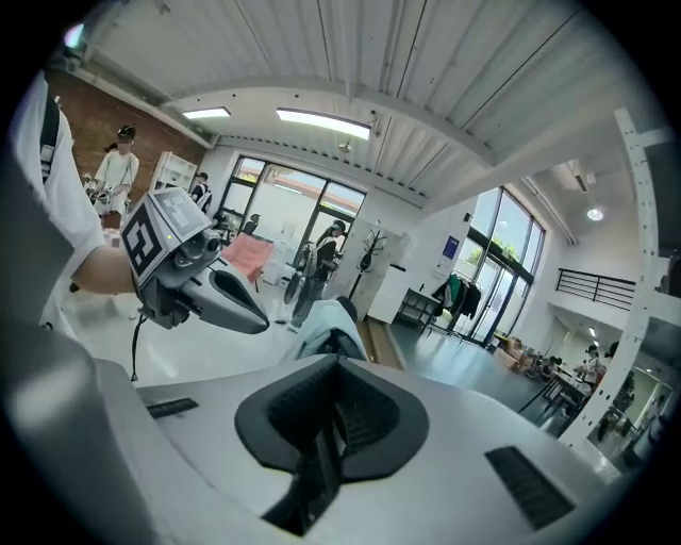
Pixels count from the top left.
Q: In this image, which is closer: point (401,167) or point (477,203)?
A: Point (401,167).
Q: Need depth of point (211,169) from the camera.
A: 3.11 meters.
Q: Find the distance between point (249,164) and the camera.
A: 3.35 meters.
